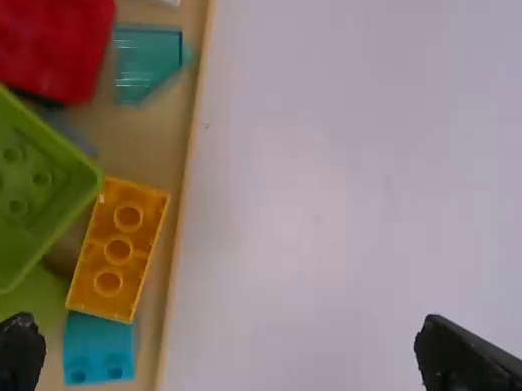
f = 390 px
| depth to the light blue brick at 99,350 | 18.2 centimetres |
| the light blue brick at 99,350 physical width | 3.3 centimetres |
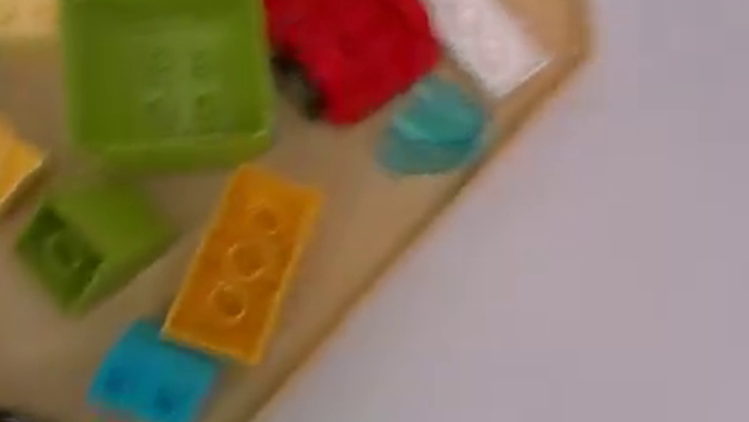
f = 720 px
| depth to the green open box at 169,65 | 25.2 centimetres |
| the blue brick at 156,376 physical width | 3.5 centimetres |
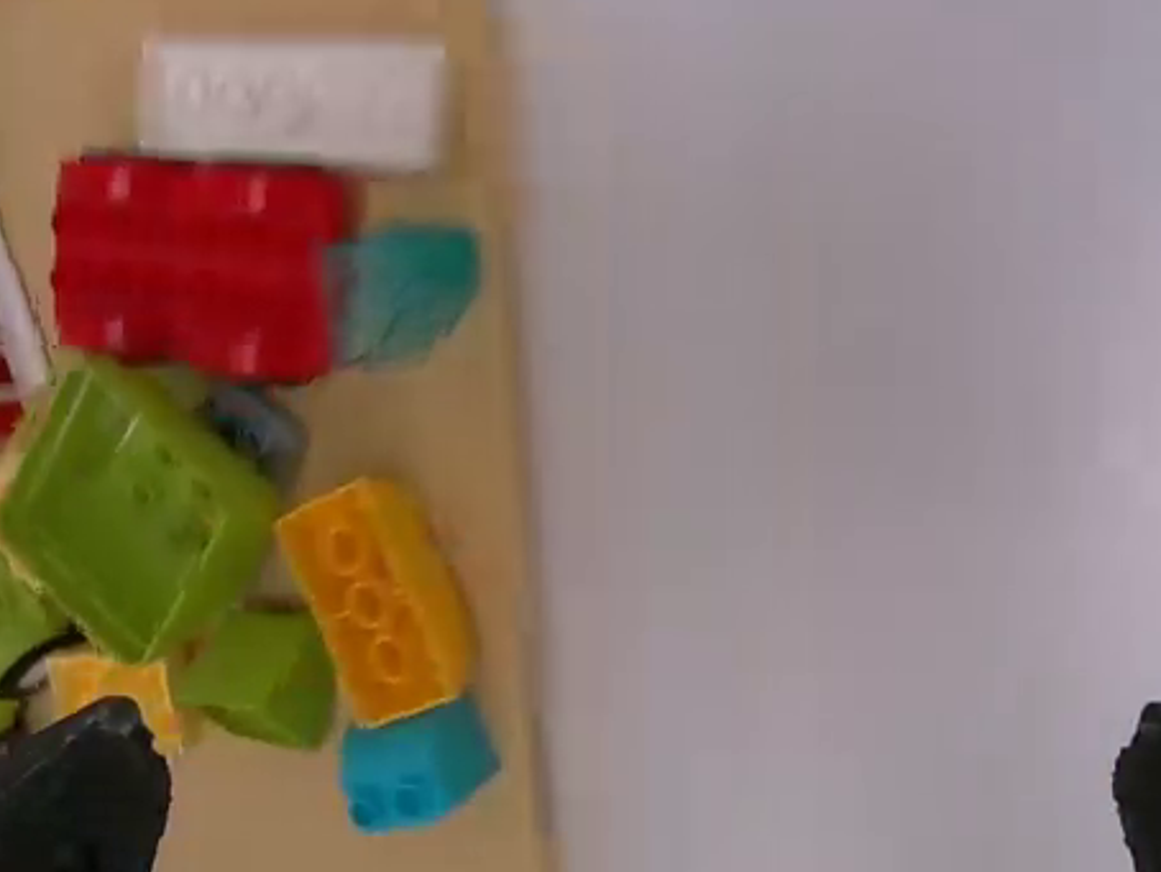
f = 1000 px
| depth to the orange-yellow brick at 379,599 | 27.0 centimetres |
